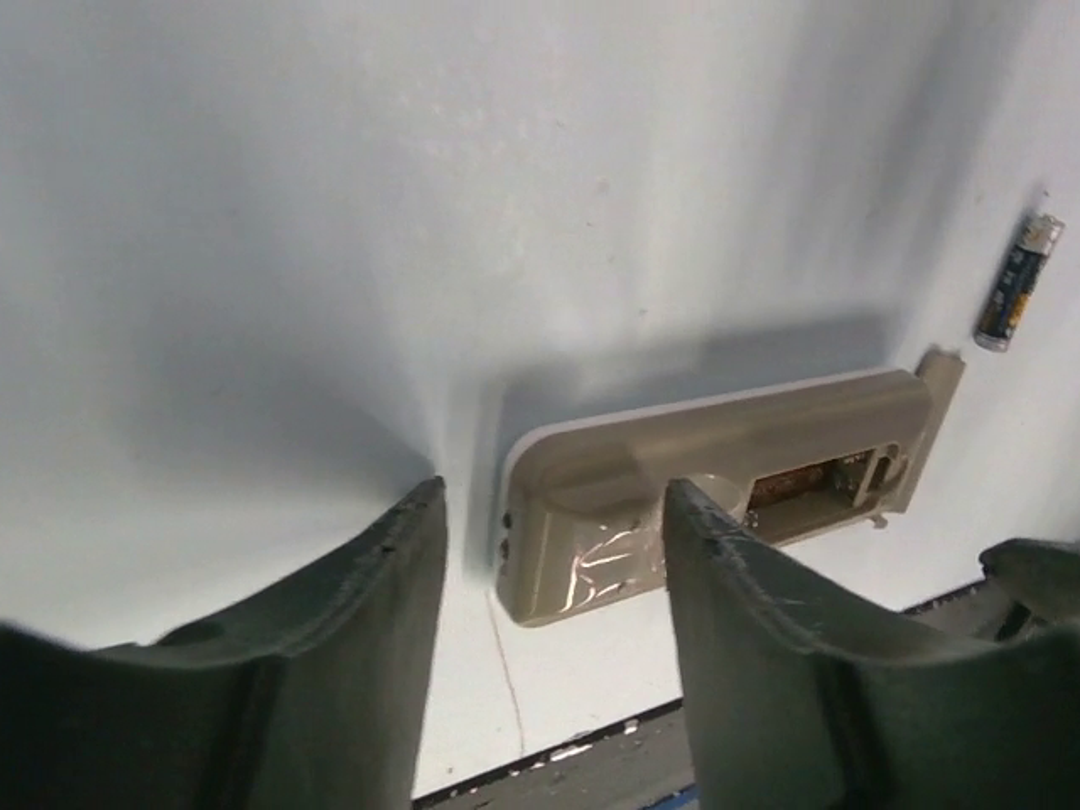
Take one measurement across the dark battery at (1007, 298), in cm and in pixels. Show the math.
Real size: about 4.3 cm
Edge pixels: (984, 348), (1046, 215)
Size in pixels = sqrt((1046 - 984)^2 + (348 - 215)^2) = 147 px
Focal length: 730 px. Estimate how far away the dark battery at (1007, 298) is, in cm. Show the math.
Distance from the camera = focal length * real size / size in pixels = 730 * 4.3 / 147 = 21.4 cm
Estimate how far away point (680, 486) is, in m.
0.142
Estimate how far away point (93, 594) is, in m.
0.123
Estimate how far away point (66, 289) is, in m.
0.100
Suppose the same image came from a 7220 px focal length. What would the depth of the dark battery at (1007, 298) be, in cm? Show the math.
Distance from the camera = focal length * real size / size in pixels = 7220 * 4.3 / 147 = 211.2 cm
